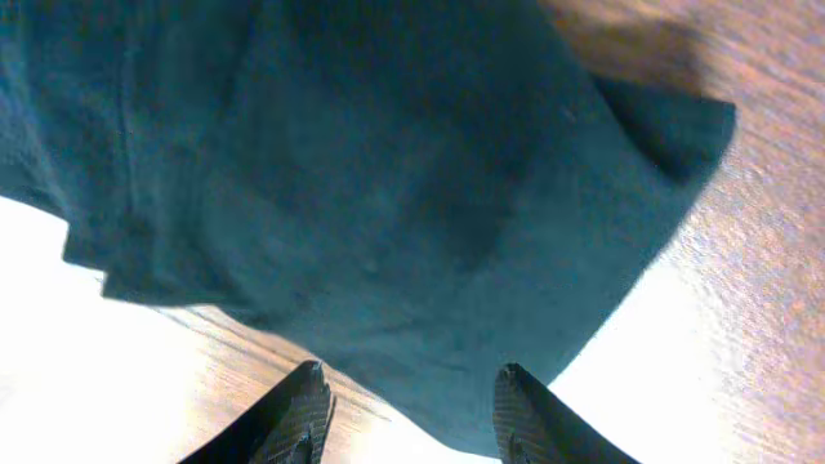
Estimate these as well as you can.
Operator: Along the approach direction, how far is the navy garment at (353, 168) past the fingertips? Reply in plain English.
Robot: The forward offset of the navy garment at (353, 168) from the gripper's fingertips along the gripper's pointing direction is 6.9 centimeters.
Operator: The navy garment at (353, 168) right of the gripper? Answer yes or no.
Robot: no
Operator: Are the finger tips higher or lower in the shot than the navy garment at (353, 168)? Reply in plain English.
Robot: The finger tips are lower in the shot.
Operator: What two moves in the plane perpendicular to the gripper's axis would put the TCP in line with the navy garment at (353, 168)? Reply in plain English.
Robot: Aligning the claw with the navy garment at (353, 168) in gripper coordinates takes 1.9 centimeters to the left and 3.0 centimeters up.
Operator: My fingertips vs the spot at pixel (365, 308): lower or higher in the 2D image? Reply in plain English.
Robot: The fingertips are lower in the 2D image.
